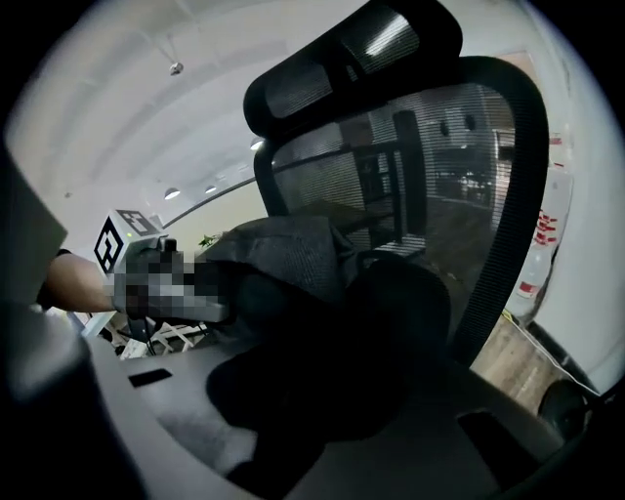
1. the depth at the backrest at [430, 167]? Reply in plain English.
The backrest at [430, 167] appears at a camera distance of 5.8 in.
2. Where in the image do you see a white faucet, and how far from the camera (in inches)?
I don't see any white faucet in this image.
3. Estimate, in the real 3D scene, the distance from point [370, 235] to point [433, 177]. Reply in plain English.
As the crow flies, point [370, 235] to point [433, 177] is 5.1 in.
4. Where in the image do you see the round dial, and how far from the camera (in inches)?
There isn't a round dial in this view.
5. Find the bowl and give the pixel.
I can't answer that: there isn't a bowl in the photo.
